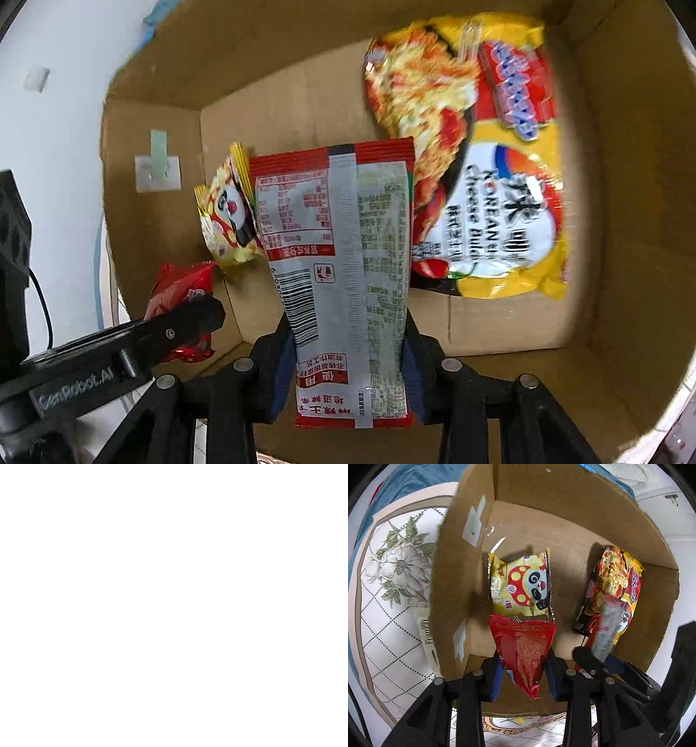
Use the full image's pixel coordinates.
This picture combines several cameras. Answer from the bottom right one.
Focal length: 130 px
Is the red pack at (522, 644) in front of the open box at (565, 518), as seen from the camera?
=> yes
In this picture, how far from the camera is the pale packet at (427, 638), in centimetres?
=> 14.6 cm
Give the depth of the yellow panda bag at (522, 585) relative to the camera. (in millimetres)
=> 136 mm
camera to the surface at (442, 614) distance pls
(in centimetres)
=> 8.4 cm
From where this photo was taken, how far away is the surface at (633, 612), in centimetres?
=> 17.5 cm
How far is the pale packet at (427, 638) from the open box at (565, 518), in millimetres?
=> 254 mm
